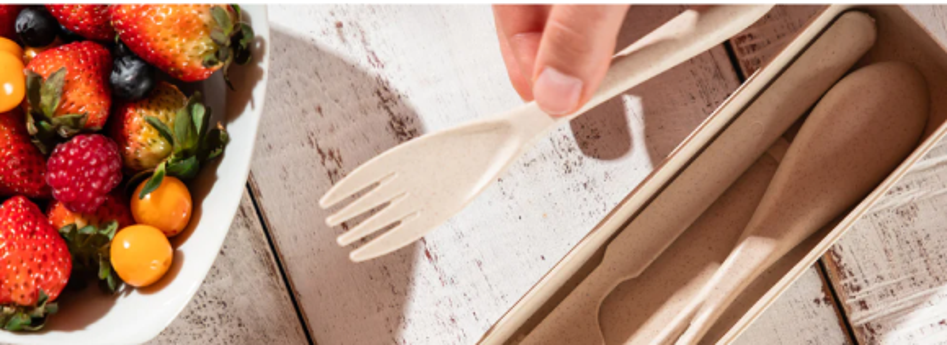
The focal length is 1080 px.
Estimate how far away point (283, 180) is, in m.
0.365
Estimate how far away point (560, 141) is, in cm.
36.4
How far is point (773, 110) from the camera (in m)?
0.337
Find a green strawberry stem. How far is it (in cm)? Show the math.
Position in the image: (185, 144)
Endpoints: (139, 198), (209, 110)
Span in the image = sqrt((209 - 139)^2 + (198 - 110)^2) = 112 px
True span: about 3.3 cm
Depth = focal length * true span / span in the image = 1080 * 3.3 / 112 = 31.8 cm
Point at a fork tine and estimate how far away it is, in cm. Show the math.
Position in the image: (377, 221)
Endpoints: (338, 242), (410, 203)
Span in the image = sqrt((410 - 338)^2 + (242 - 203)^2) = 82 px
True span: about 2.3 cm
Depth = focal length * true span / span in the image = 1080 * 2.3 / 82 = 30.3 cm
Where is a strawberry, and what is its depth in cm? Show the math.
Position in the image: (165, 134)
Endpoints: (110, 134), (227, 138)
Span in the image = sqrt((227 - 110)^2 + (138 - 134)^2) = 117 px
True span: about 3.5 cm
Depth = focal length * true span / span in the image = 1080 * 3.5 / 117 = 32.3 cm
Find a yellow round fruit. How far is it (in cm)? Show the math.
Position in the image: (141, 255)
Endpoints: (111, 247), (170, 262)
Span in the image = sqrt((170 - 111)^2 + (262 - 247)^2) = 61 px
True span: about 1.8 cm
Depth = focal length * true span / span in the image = 1080 * 1.8 / 61 = 31.9 cm
